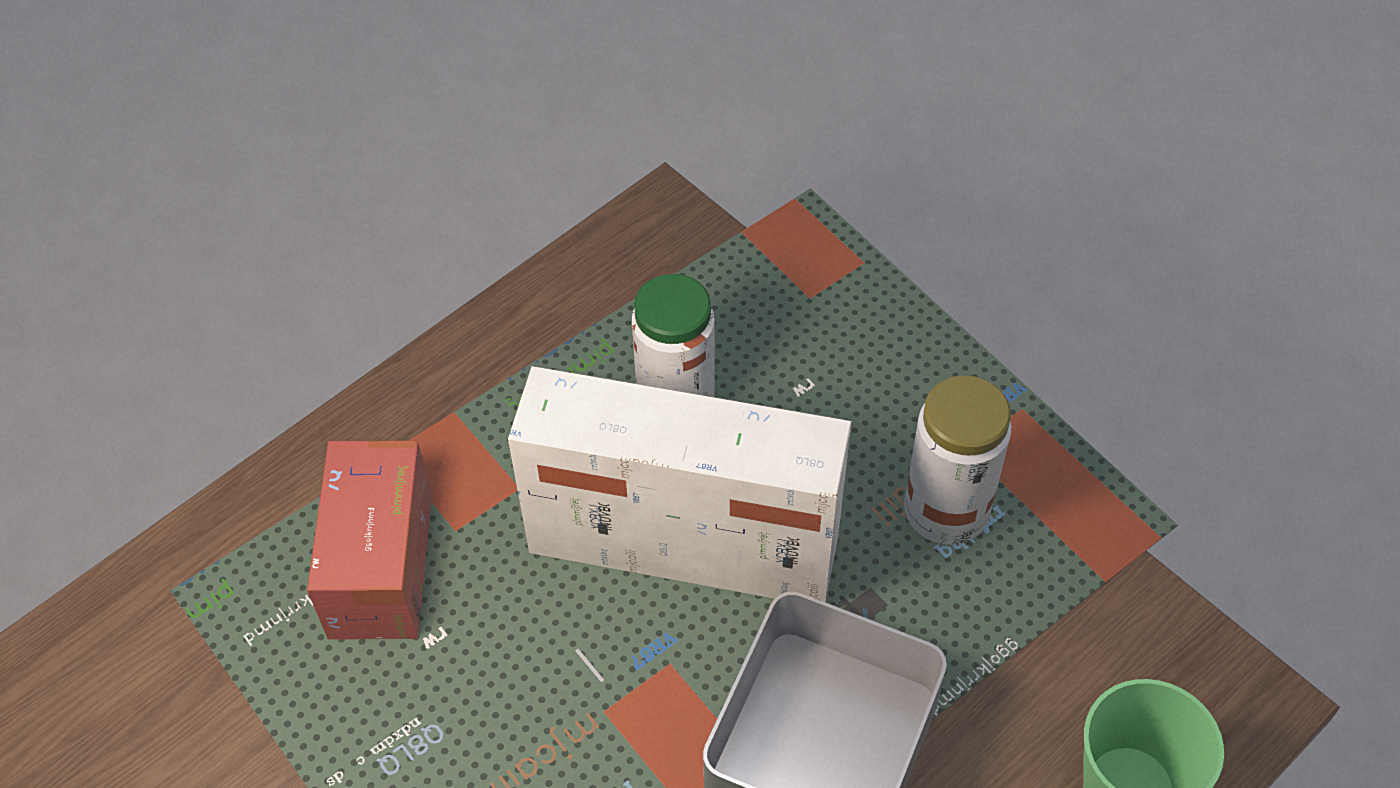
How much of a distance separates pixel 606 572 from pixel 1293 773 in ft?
3.66

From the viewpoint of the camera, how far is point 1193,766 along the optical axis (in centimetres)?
116.1

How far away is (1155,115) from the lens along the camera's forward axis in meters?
2.62

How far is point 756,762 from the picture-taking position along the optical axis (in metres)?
1.20

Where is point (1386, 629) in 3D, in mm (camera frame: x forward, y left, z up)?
(2145, -843, -289)

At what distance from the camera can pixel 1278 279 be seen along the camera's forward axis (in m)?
2.45

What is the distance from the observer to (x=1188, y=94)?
8.684ft

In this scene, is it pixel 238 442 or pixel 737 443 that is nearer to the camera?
pixel 737 443

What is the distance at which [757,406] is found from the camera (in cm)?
118.1

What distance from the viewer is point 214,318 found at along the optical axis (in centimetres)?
242.7

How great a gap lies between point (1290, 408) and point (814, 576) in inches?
51.36

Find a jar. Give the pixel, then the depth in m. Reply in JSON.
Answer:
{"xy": [957, 459], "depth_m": 1.201}

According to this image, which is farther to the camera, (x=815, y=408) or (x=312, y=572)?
(x=815, y=408)

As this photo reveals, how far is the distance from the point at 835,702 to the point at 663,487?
201 mm

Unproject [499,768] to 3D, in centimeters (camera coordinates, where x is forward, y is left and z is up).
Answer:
(120.6, 13.8, -25.9)

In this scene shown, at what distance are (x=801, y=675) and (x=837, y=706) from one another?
0.03 metres

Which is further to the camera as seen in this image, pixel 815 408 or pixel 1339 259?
pixel 1339 259

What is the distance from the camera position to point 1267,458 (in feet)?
7.50
